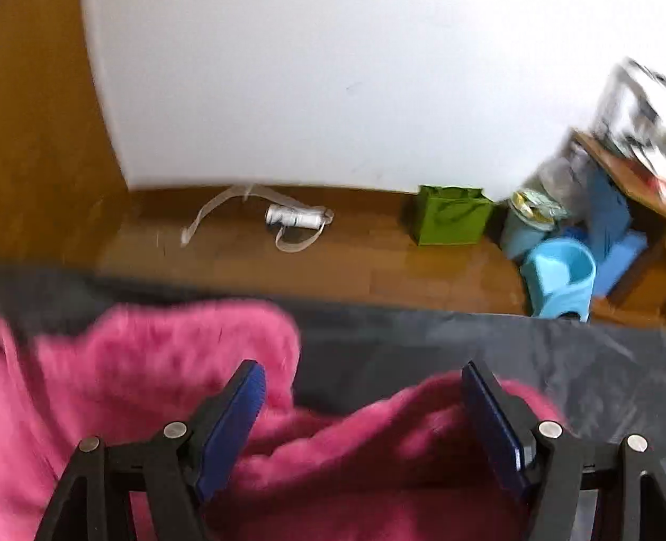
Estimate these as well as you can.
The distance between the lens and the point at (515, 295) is 1157 mm.
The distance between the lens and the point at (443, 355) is 228 mm.
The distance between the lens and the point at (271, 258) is 1232 mm.
